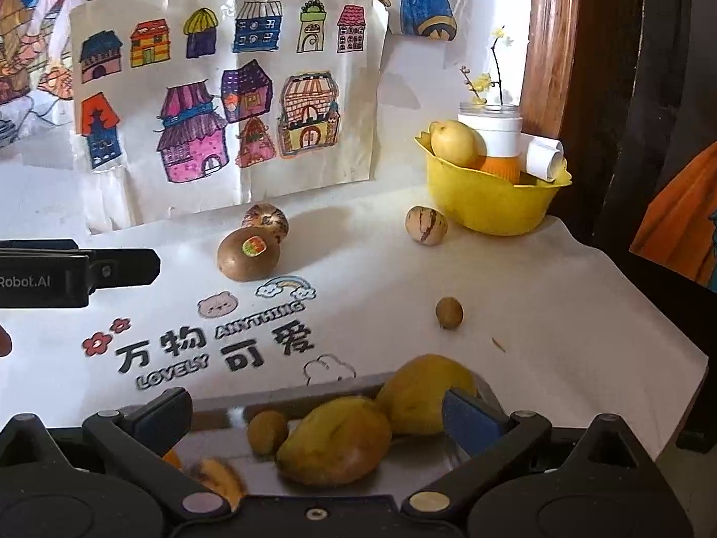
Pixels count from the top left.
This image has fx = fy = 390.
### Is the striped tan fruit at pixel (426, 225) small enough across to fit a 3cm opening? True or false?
false

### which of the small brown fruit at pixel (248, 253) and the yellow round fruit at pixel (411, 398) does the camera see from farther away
the small brown fruit

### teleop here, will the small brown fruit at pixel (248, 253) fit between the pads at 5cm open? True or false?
false

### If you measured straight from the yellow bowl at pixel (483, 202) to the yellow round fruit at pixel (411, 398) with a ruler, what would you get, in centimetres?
28.2cm

